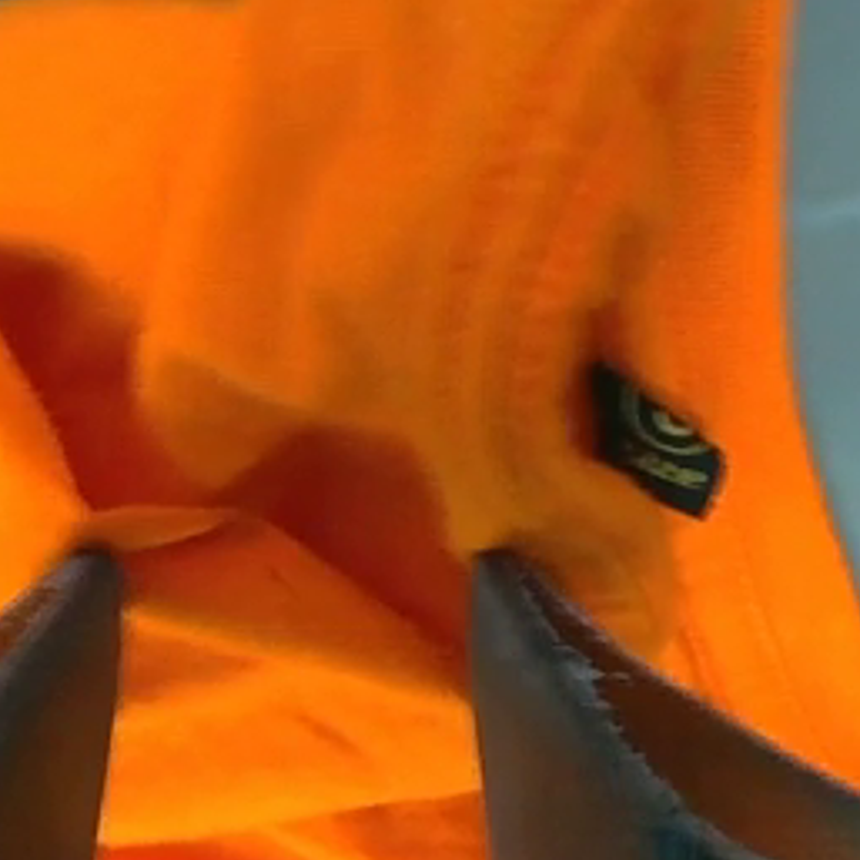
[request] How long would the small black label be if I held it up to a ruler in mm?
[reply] 20mm.
